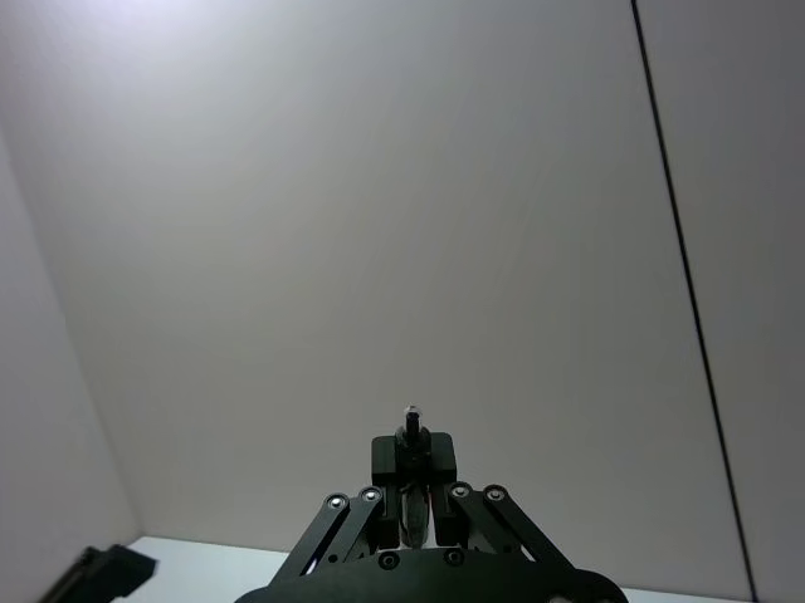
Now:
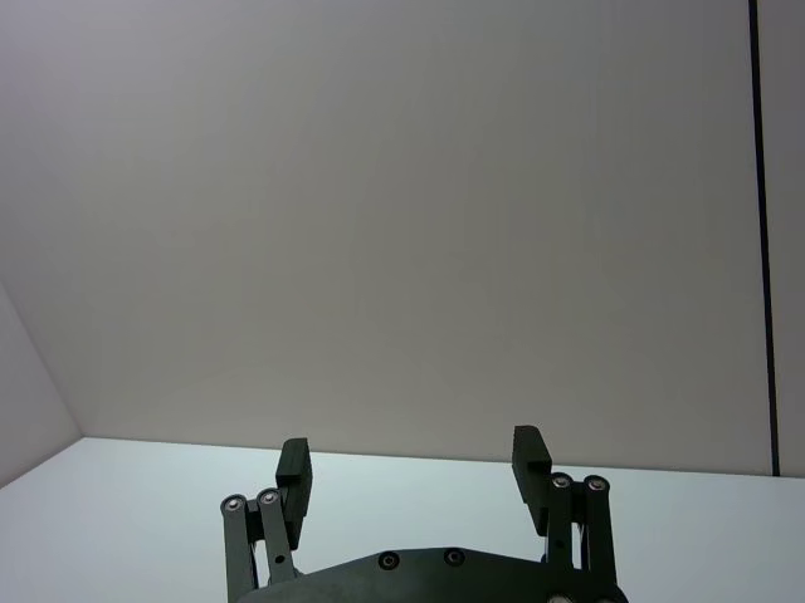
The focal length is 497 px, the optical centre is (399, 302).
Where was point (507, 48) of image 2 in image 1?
[512, 256]
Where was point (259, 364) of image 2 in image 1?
[311, 480]
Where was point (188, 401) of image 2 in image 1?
[244, 509]
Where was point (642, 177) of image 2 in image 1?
[619, 353]
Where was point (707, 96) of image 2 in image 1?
[660, 299]
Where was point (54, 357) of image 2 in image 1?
[127, 463]
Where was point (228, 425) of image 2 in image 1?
[278, 532]
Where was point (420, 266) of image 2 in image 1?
[449, 408]
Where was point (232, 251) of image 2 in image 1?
[294, 386]
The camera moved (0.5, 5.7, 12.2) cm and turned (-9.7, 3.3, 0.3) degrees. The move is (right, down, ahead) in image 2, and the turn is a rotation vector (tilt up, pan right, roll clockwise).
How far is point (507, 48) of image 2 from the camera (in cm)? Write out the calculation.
Match in image 1: (512, 256)
Lens distortion: small
Corrected for the turn = (512, 256) rotated by (9.7, -3.3, -0.3) degrees = (485, 169)
Parallax in y = 169 - 48 = 121 px
Pixels from centre = 169 - 302 = -133 px
Depth = (focal length * move down - pixels from centre * move ahead) / parallax = (497 * 5.7 - (-133) * 12.2) / 121 = (2832.9 - (-1622.6)) / 121 = 4455.5 / 121 = 36.8 cm
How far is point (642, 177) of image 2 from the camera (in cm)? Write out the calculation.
Match in image 1: (619, 353)
Lens distortion: small
Corrected for the turn = (619, 353) rotated by (9.7, -3.3, -0.3) degrees = (585, 267)
Parallax in y = 267 - 177 = 90 px
Pixels from centre = 267 - 302 = -35 px
Depth = (focal length * move down - pixels from centre * move ahead) / parallax = (497 * 5.7 - (-35) * 12.2) / 90 = (2832.9 - (-427)) / 90 = 3259.9 / 90 = 36.2 cm
